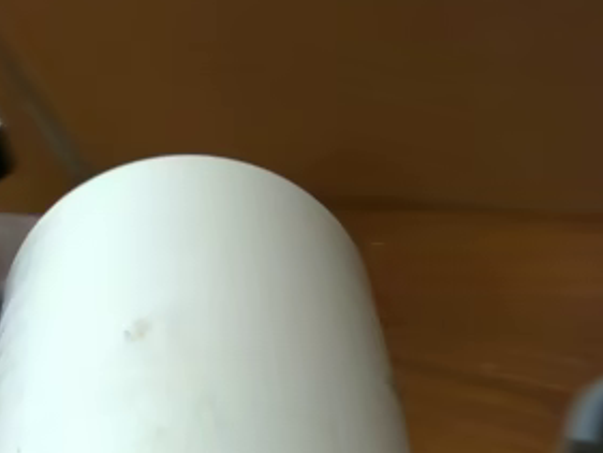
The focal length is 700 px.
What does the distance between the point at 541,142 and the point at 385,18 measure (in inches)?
5.90

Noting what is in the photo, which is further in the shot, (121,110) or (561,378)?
(121,110)

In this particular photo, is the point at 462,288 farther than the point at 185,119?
No

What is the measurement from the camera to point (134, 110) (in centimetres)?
84.9

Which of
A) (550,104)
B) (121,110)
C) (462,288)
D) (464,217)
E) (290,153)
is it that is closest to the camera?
(550,104)

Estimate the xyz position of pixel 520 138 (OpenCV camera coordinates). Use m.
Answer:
(0.161, -0.064, 0.561)

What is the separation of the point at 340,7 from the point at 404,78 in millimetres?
76

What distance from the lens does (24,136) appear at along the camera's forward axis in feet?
2.982

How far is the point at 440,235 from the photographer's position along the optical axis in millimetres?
648

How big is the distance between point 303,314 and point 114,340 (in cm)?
2.5

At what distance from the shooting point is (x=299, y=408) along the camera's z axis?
0.081 metres

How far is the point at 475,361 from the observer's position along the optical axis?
1.684 feet

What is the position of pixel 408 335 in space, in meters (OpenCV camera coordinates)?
(0.082, 0.087, 0.559)

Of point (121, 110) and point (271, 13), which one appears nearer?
point (271, 13)

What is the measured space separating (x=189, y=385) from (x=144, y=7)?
69.9cm

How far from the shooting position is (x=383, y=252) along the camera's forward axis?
25.93 inches

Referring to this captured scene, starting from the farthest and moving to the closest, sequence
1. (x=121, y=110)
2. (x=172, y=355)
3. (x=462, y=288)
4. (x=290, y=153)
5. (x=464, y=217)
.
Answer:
1. (x=121, y=110)
2. (x=290, y=153)
3. (x=464, y=217)
4. (x=462, y=288)
5. (x=172, y=355)

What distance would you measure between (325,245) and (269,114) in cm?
62.1

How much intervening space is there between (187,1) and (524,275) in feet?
1.291

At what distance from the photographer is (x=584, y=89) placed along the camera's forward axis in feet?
1.655

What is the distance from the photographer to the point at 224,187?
0.341 feet

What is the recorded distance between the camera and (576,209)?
1.876 ft

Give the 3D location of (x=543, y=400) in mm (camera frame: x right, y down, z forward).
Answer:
(154, 113, 468)
